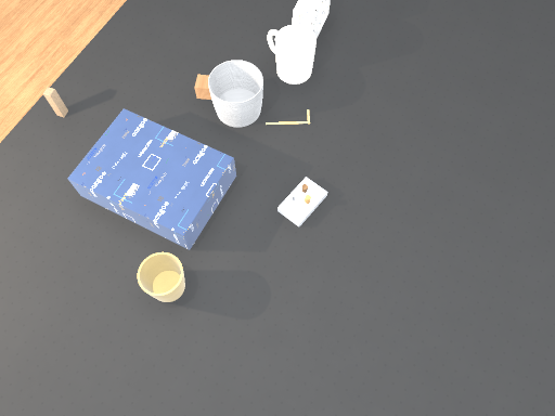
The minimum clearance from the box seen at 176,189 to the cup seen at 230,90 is 3 inches.
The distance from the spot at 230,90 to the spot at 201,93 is 2 inches.
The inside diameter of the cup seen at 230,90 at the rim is 3 inches.
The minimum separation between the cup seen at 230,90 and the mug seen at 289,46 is 2 inches.
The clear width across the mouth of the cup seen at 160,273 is 2 inches.
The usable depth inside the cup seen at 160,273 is 2 inches.
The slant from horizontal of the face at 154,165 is 0 deg.
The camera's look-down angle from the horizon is 64 deg.
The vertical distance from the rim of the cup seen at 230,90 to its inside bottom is 3 inches.
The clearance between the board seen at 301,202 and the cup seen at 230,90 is 6 inches.
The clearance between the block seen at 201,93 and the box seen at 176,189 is 4 inches.
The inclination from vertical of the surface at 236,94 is 88 deg.
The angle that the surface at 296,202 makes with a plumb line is 88 deg.
